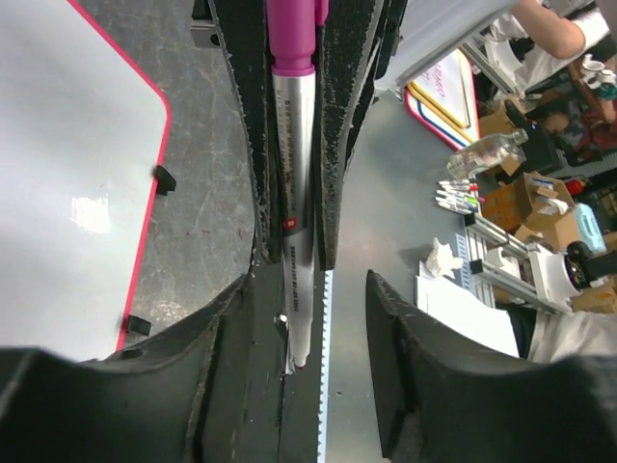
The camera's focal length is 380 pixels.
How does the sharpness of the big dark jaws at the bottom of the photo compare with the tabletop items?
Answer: The dark jaws at the bottom are blurry, while the items on the table look sharper.
Is the surface at (483, 281) further back in the scene than the marker located at (291, 174)? Write 1 for yes and 0 for no.
Answer: 1
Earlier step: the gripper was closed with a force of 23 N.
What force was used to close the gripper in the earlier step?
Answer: The gripper was closed with a force of 23 N.
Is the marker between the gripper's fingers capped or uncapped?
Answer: The end with the pink cap is covered, so it looks capped.
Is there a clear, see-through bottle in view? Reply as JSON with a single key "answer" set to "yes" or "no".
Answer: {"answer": "yes"}
